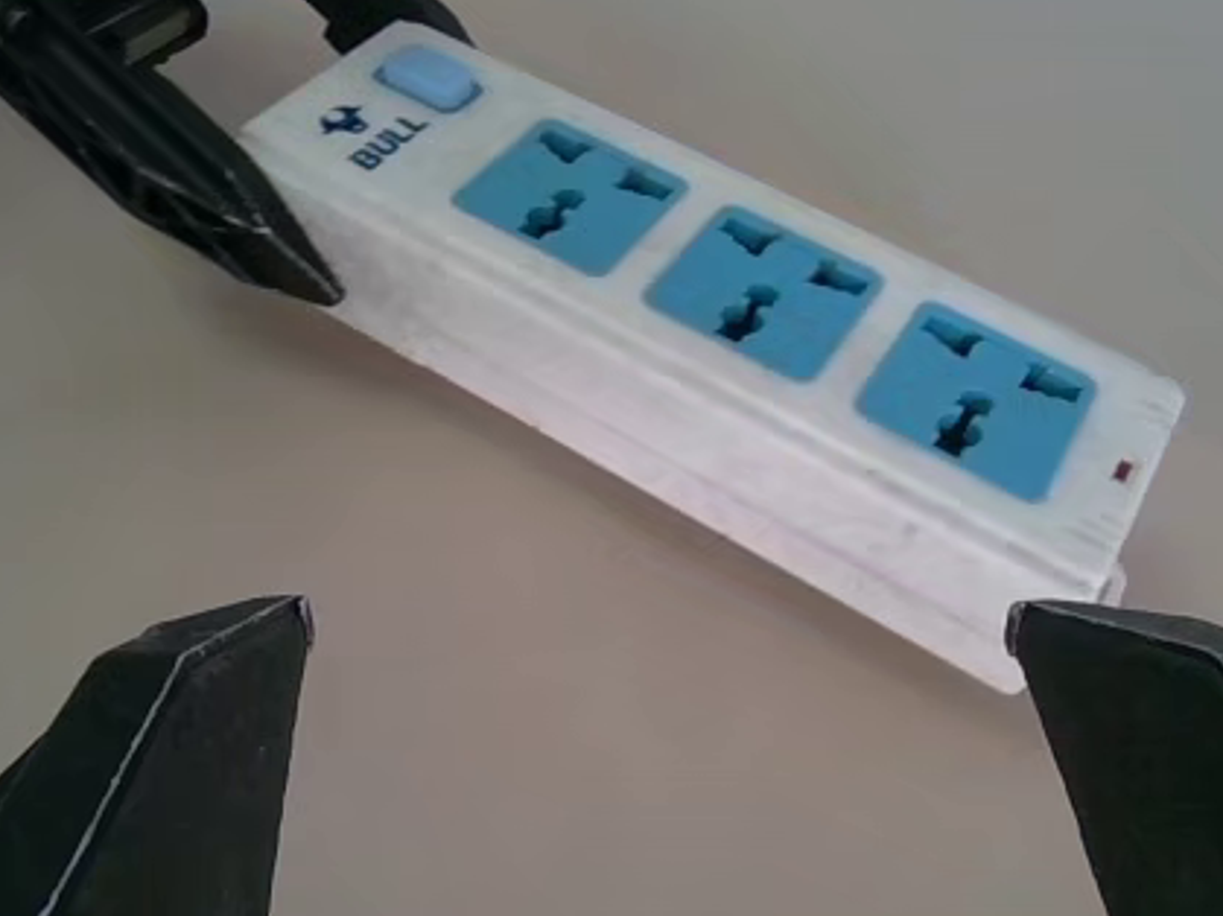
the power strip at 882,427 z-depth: 21.5 cm
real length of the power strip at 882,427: 19.1 cm
